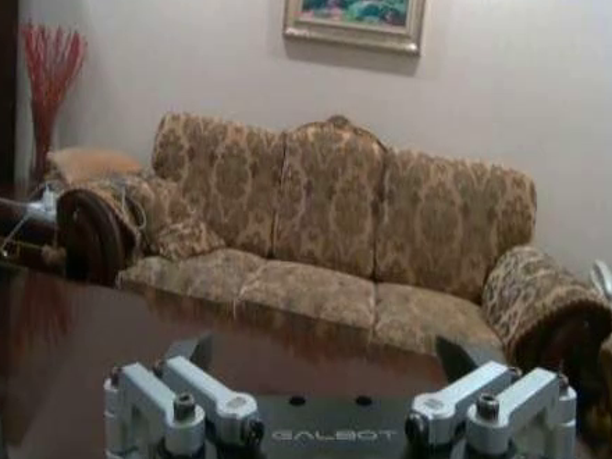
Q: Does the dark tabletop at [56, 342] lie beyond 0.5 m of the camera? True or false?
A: true
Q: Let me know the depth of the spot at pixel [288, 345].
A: roughly 1.37 m
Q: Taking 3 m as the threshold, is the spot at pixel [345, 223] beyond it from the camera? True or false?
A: false
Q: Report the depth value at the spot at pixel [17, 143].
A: roughly 3.05 m
